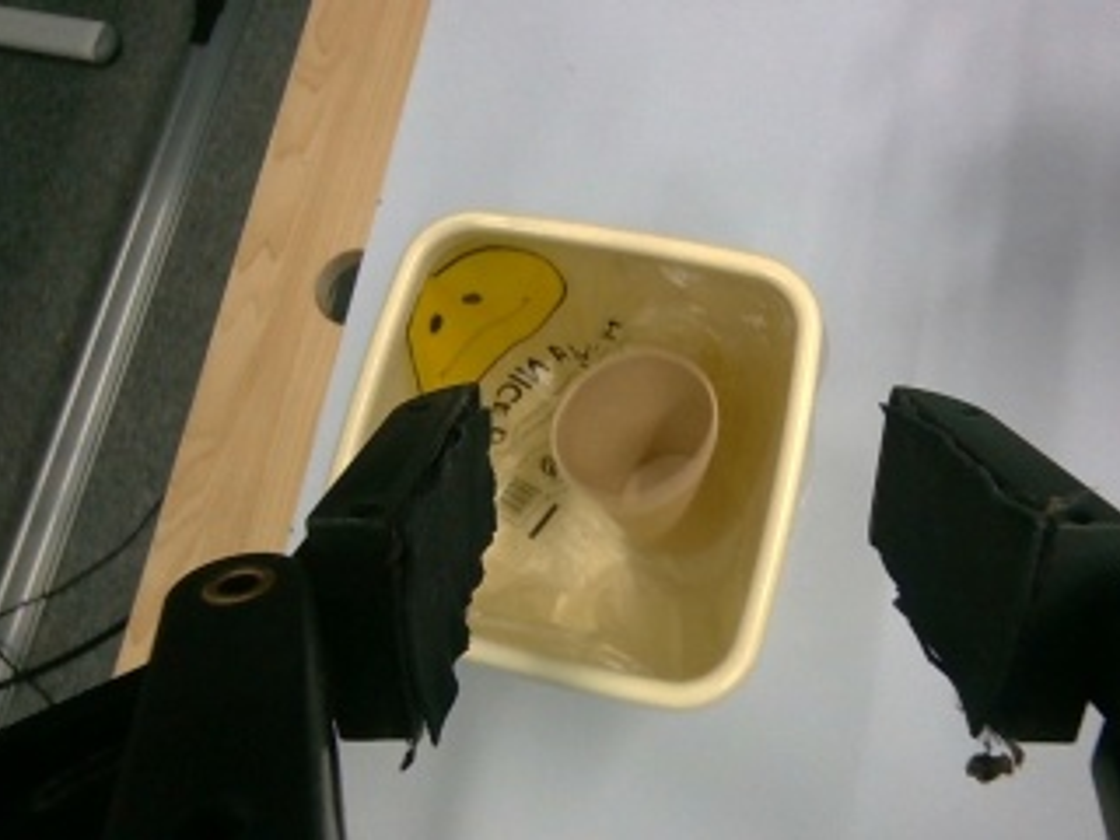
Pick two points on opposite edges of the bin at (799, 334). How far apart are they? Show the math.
Real size ≈ 15.7 cm
Edges: (520, 671), (623, 232)
Size in pixels = √((623 - 520)² + (671 - 232)²) = 451 px
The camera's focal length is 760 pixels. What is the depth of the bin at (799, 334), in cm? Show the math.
Distance from the camera = focal length · real size / size in pixels = 760 · 15.7 / 451 = 26.5 cm
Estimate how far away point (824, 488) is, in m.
0.39
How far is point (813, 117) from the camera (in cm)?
43.9
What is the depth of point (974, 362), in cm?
39.8
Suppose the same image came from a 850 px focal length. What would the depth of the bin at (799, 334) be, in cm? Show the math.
Distance from the camera = focal length · real size / size in pixels = 850 · 15.7 / 451 = 29.6 cm
